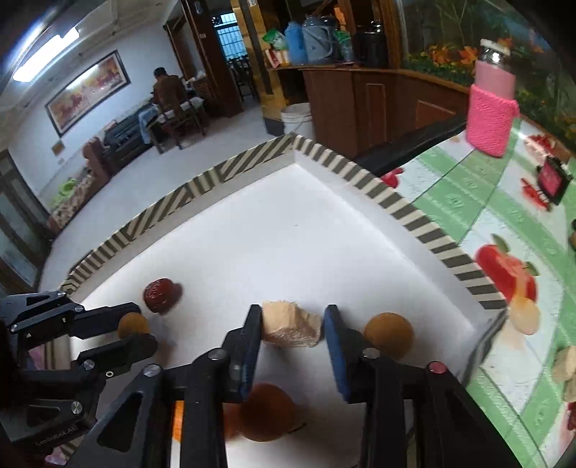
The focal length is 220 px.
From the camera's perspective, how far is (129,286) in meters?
0.163

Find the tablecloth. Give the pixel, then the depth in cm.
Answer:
(479,223), 15.0 cm

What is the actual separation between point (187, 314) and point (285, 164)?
164mm

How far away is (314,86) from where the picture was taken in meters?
1.117

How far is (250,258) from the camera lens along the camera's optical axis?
159 millimetres

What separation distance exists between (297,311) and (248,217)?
10.4 centimetres

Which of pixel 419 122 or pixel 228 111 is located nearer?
pixel 419 122

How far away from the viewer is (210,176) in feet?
0.573

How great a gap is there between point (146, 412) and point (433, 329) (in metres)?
0.145

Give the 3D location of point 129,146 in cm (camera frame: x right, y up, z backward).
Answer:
(-285.4, 194.7, -282.7)

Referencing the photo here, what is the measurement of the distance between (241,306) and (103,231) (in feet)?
8.702

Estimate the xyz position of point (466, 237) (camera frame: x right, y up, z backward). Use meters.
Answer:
(0.152, 0.016, -0.146)

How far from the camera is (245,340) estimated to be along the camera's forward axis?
0.088 metres

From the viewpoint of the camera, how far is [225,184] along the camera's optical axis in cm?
18.9

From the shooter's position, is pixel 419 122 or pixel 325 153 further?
pixel 419 122

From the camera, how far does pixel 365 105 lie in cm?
101.2

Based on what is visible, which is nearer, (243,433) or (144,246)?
(243,433)

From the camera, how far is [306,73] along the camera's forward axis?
106.9cm
